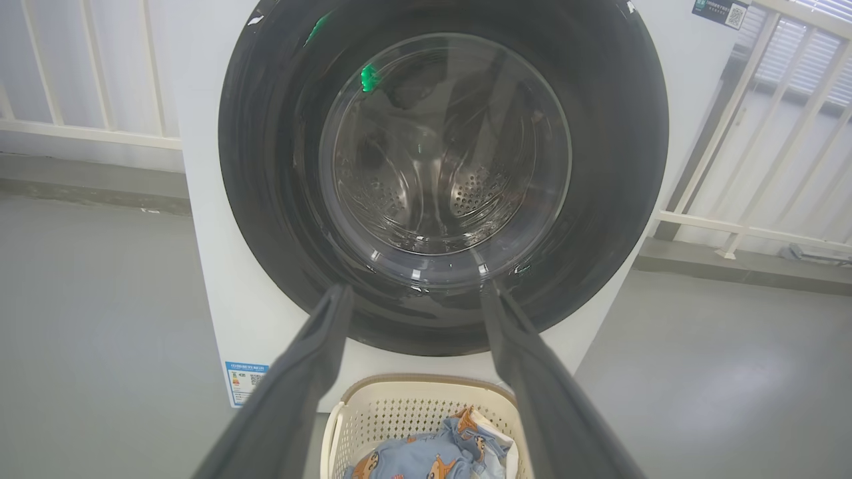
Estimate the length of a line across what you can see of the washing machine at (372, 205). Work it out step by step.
True size ≈ 53.0 cm
Endpoints: (192, 205), (657, 205)
Apparent size = 657 − 192 = 465 px
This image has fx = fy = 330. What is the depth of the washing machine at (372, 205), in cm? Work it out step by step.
Depth = focal length × true size / apparent size = 330 × 53.0 / 465 = 37.6 cm
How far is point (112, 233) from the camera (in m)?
0.959
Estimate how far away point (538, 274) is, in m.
0.421
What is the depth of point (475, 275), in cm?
46.0
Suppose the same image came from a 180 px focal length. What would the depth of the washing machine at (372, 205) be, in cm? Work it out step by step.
Depth = focal length × true size / apparent size = 180 × 53.0 / 465 = 20.5 cm
